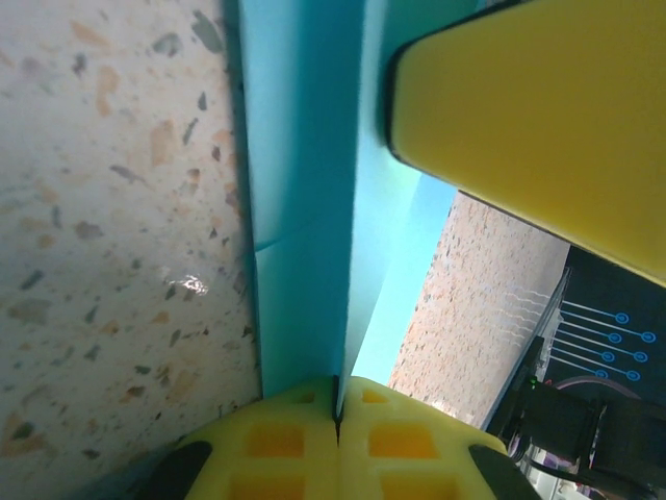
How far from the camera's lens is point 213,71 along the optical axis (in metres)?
0.053

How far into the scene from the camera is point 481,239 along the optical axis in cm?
17.8

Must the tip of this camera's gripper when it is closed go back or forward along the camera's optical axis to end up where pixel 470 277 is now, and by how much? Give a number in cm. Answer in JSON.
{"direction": "forward", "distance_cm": 8.7}

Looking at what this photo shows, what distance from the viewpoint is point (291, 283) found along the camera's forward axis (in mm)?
74

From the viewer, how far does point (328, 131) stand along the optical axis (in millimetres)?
63

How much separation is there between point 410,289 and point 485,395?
0.218 m

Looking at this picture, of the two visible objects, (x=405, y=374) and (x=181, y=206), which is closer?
(x=181, y=206)

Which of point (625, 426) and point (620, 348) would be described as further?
point (620, 348)

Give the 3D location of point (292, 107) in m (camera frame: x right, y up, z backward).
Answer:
(-0.006, 0.021, -0.060)

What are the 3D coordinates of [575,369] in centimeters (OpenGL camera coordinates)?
(41.9, -20.6, -69.1)

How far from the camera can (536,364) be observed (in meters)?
0.480

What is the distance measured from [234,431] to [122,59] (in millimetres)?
56

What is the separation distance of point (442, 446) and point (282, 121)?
0.181 ft

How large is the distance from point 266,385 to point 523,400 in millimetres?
404

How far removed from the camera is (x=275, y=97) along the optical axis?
0.058 meters

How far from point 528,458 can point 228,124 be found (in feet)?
1.540

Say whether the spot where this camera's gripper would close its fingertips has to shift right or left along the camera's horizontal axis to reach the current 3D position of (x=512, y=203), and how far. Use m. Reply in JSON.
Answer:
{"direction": "right", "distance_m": 0.020}

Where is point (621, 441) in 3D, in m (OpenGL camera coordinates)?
(0.249, -0.165, -0.345)

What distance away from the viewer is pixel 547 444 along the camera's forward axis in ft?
1.262

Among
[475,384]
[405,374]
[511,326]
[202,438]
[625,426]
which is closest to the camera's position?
[202,438]

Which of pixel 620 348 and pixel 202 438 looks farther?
pixel 620 348

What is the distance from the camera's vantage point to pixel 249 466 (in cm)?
5.7

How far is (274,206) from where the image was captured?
0.065 meters

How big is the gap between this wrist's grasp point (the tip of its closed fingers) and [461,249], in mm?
89

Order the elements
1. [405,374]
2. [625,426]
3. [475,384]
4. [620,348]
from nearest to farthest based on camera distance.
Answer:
[405,374], [475,384], [625,426], [620,348]

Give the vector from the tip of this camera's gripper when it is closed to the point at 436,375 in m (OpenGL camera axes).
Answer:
(0.044, -0.021, -0.084)
